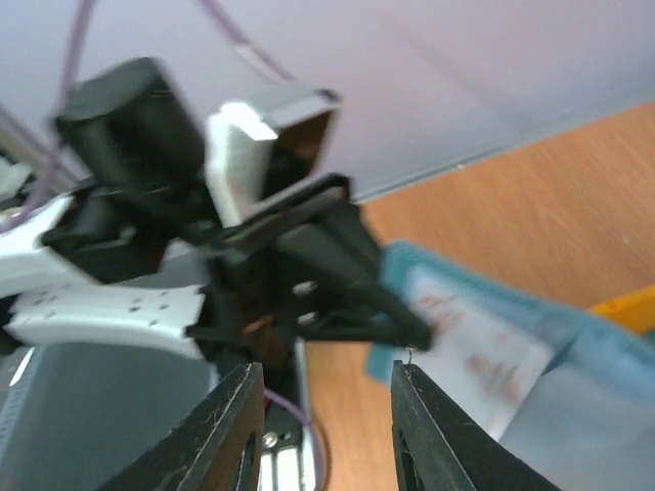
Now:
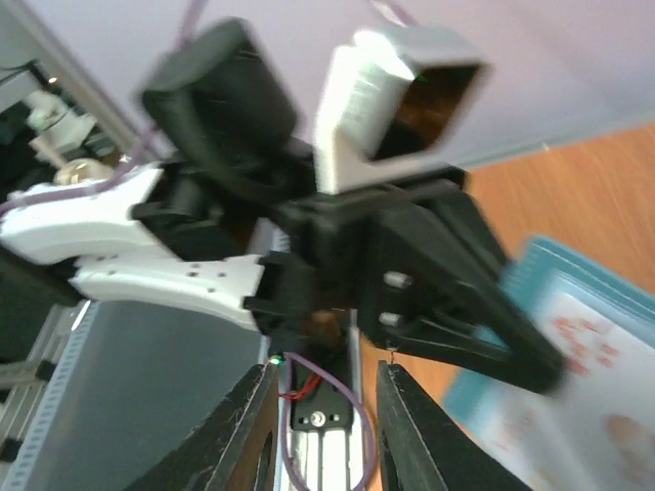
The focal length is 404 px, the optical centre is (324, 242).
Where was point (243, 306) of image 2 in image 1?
[185, 335]
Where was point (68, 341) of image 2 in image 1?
[7, 397]
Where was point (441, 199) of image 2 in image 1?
[327, 213]
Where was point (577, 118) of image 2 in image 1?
[485, 139]
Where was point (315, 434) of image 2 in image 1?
[268, 454]
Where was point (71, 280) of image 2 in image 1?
[6, 327]
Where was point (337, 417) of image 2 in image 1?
[288, 436]
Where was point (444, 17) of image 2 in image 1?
[357, 59]
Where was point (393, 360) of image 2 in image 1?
[337, 374]
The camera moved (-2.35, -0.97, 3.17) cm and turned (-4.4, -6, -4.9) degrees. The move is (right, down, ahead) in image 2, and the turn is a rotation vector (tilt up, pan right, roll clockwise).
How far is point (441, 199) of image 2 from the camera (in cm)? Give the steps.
Match in image 1: (327, 213)
Lens distortion: small
Without the rotation = (327, 213) rotated by (4.4, 6, 4.9) degrees = (374, 183)
Parallax in x = 374 - 441 = -67 px
Pixels from centre = 374 - 324 = 50 px
Depth = (focal length * move right - pixels from centre * move ahead) / parallax = (404 * (-2.35) - 50 * 3.17) / (-67) = (-949.4 - 158.5) / (-67) = -1107.9 / (-67) = 16.5 cm
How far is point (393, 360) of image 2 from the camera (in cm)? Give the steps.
Match in image 1: (337, 374)
Lens distortion: small
Without the rotation = (337, 374) rotated by (4.4, 6, 4.9) degrees = (369, 344)
Parallax in x = 369 - 393 = -24 px
Pixels from centre = 369 - 324 = 45 px
Depth = (focal length * move right - pixels from centre * move ahead) / parallax = (404 * (-2.35) - 45 * 3.17) / (-24) = (-949.4 - 142.65) / (-24) = -1092.05 / (-24) = 45.5 cm
